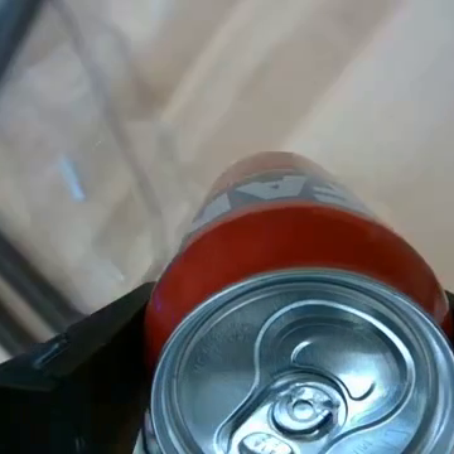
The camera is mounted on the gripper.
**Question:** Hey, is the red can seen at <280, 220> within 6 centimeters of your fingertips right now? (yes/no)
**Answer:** yes

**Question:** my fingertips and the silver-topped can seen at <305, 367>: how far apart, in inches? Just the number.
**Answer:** 1.2

